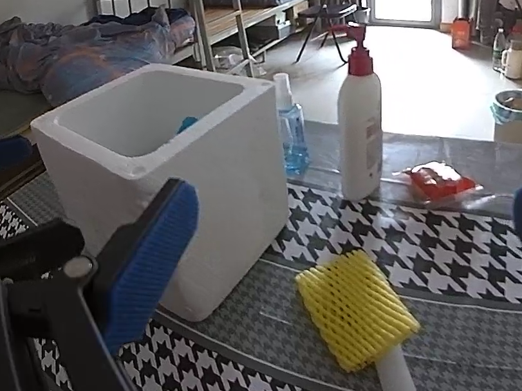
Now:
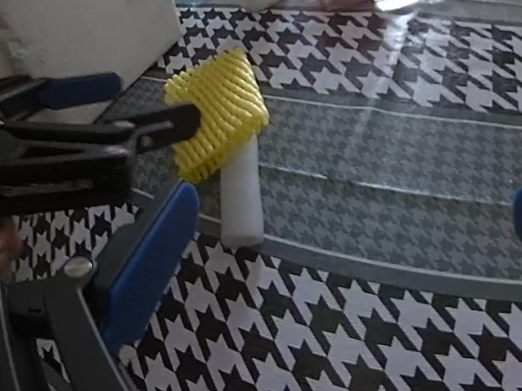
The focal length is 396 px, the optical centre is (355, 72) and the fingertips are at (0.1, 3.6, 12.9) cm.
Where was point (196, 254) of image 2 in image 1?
out of view
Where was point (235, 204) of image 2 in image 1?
[395, 388]
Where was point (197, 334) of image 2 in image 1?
out of view
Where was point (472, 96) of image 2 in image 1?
out of view
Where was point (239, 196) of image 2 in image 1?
[397, 382]
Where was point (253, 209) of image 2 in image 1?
out of view
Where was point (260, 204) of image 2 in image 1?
[413, 386]
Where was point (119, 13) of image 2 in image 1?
[251, 206]
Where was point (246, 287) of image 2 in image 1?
out of view
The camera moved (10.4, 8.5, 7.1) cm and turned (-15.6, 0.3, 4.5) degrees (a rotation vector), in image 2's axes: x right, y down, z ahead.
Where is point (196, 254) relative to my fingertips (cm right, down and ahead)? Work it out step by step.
In image 1: out of view, so can't triangulate
Estimated depth ≈ 17.6 cm
Right of the camera ≈ -8.2 cm
Down from the camera ≈ 9.4 cm
From the fingertips = (right, down, depth) − fingertips = (-8.2, 9.4, 17.6) − (0.1, 3.6, 12.9) = (-8.3, 5.8, 4.7) cm
Between the fingers? no
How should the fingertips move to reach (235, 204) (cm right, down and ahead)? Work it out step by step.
In image 1: (395, 388)
Lens distortion: too large to triangulate
Estimated depth ≈ 19.1 cm
Right of the camera ≈ -6.2 cm
Down from the camera ≈ 6.9 cm
From the fingertips = (right, down, depth) − fingertips = (-6.2, 6.9, 19.1) − (0.1, 3.6, 12.9) = (-6.3, 3.3, 6.2) cm
Between the fingers? no
